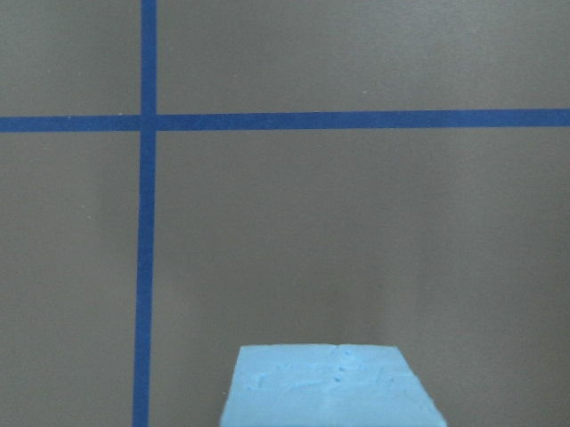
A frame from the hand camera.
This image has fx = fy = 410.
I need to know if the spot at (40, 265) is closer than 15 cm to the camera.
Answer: no
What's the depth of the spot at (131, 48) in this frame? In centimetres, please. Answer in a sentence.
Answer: The distance between the lens and the spot at (131, 48) is 25.3 cm.
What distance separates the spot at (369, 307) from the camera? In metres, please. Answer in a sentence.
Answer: The camera is separated from the spot at (369, 307) by 0.233 m.
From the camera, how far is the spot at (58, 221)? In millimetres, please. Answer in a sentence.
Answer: Relative to the camera, the spot at (58, 221) sits at a depth of 254 mm.
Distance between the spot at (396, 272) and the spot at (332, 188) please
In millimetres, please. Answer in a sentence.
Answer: The distance separating the spot at (396, 272) and the spot at (332, 188) is roughly 60 mm.
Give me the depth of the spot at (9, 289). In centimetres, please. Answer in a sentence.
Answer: Relative to the camera, the spot at (9, 289) sits at a depth of 25.6 cm.
